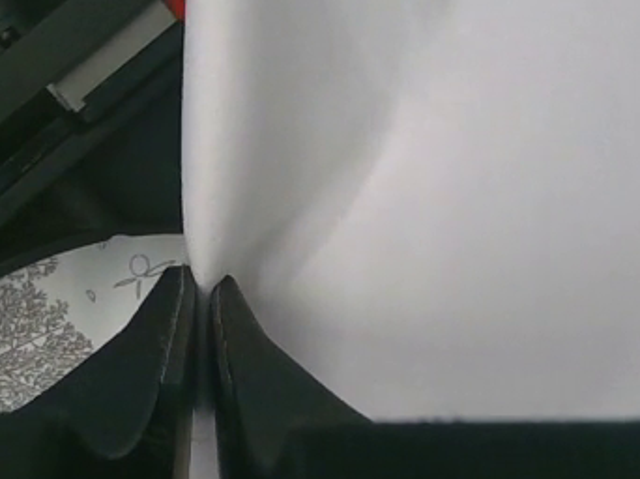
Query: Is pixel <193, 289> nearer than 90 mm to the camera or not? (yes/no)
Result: No.
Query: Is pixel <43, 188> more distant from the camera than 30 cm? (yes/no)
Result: No.
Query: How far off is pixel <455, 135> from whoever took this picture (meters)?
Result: About 0.201 m.
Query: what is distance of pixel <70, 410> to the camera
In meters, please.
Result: About 0.076 m.
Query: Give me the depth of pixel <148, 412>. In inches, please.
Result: About 3.0 in.
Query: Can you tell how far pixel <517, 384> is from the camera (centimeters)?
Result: About 20.9 cm.
